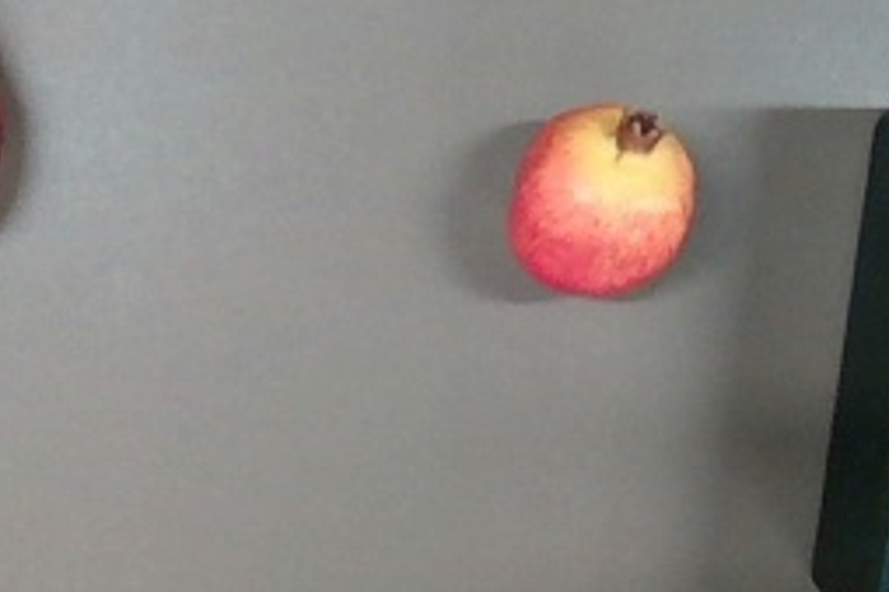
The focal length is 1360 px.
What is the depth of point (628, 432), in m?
0.628
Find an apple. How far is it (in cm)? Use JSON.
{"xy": [610, 183], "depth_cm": 53.8}
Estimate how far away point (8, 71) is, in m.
0.612
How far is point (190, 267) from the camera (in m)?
0.622
